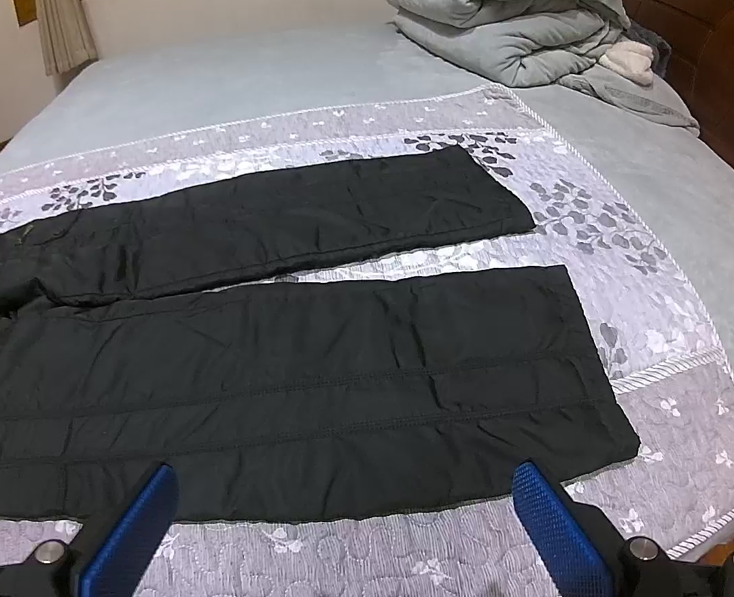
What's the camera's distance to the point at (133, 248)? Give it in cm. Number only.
40.9
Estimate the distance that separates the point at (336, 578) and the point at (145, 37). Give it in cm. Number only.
227.5
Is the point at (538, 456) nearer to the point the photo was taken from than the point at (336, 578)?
nope
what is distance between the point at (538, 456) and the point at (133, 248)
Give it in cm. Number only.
44.2
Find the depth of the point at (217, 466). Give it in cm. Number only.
26.1
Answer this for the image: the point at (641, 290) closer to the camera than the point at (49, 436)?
nope
